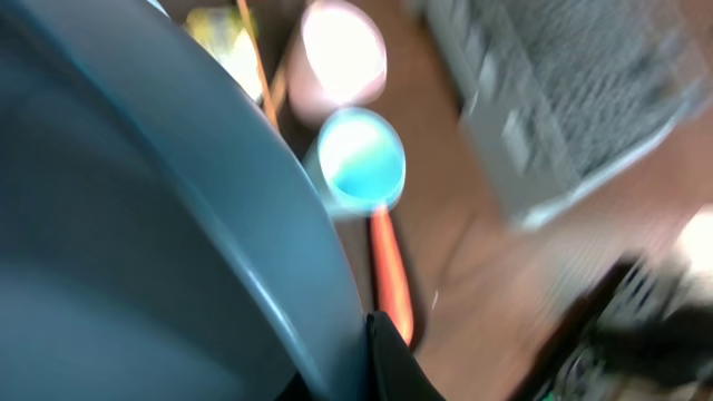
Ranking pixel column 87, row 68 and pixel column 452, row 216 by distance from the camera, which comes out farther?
Pixel column 452, row 216.
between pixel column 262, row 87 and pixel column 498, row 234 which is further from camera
Pixel column 498, row 234.
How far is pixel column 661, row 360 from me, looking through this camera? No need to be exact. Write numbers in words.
Thirty-nine centimetres.
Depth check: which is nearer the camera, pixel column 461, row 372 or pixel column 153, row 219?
Pixel column 153, row 219.
